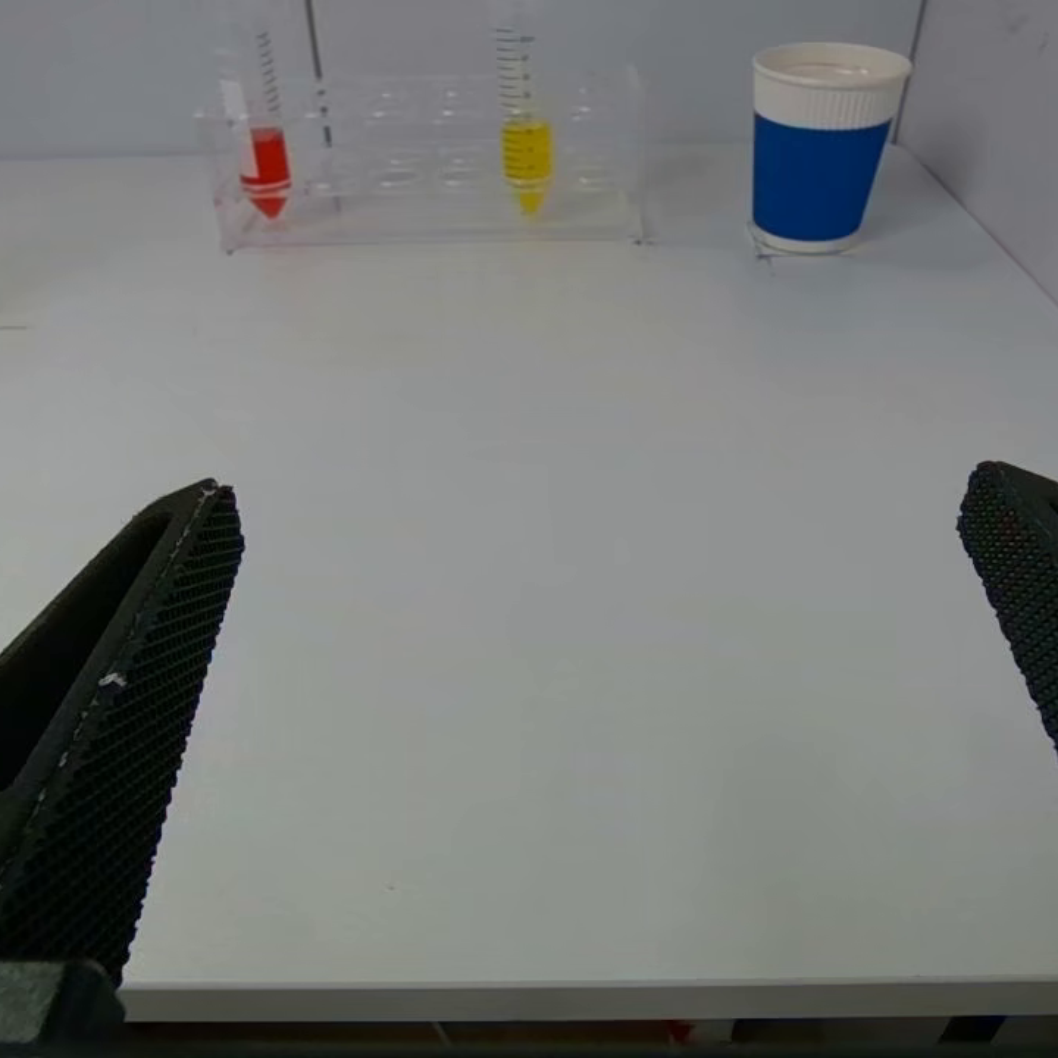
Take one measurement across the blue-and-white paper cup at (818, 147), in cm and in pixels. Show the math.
Actual span ≈ 6.4 cm
Edges: (755, 147), (884, 149)
Apparent span = √((884 - 755)² + (149 - 147)²) = 129 px
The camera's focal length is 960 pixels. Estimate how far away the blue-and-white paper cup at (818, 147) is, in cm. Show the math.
Depth = focal length × actual span / apparent span = 960 × 6.4 / 129 = 47.6 cm
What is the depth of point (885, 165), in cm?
62.3
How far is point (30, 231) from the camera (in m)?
0.567
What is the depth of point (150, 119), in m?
0.663
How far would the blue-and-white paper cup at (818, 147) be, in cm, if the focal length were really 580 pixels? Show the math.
Depth = focal length × actual span / apparent span = 580 × 6.4 / 129 = 28.8 cm
